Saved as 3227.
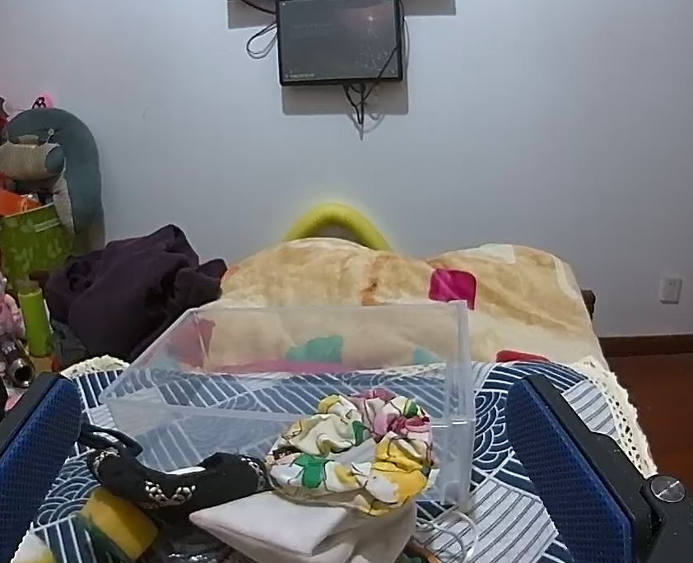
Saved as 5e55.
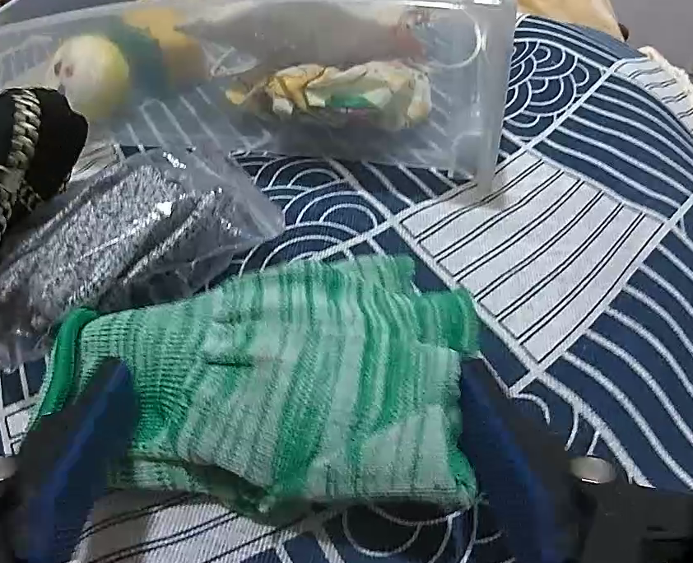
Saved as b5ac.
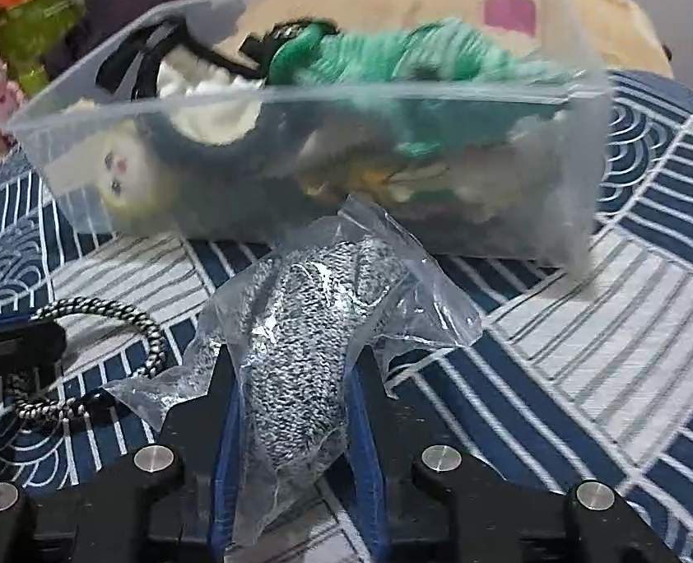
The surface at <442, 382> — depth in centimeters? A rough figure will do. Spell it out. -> sixteen centimetres
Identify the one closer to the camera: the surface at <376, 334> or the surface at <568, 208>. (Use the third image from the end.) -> the surface at <376, 334>
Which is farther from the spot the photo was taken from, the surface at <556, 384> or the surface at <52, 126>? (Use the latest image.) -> the surface at <52, 126>
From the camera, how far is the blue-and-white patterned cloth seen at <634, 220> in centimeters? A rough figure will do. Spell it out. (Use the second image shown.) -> sixteen centimetres
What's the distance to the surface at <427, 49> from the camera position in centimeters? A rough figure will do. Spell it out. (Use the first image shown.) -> one hundred forty-nine centimetres
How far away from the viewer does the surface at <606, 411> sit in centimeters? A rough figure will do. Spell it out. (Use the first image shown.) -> thirty-five centimetres
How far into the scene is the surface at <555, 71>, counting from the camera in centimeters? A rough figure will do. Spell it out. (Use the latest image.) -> fourteen centimetres
